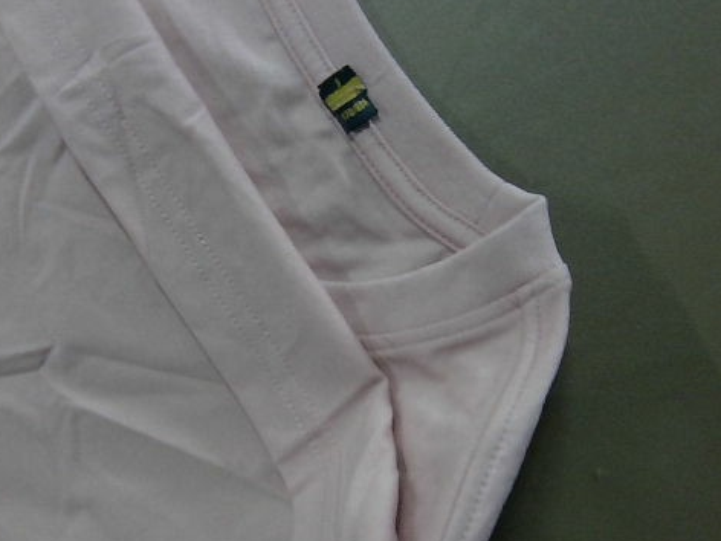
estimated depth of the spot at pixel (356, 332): 20.5 centimeters
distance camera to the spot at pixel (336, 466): 20.0 centimeters
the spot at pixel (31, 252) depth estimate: 21.8 centimeters
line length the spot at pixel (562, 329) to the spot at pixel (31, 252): 16.2 centimeters
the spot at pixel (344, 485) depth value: 19.4 centimeters
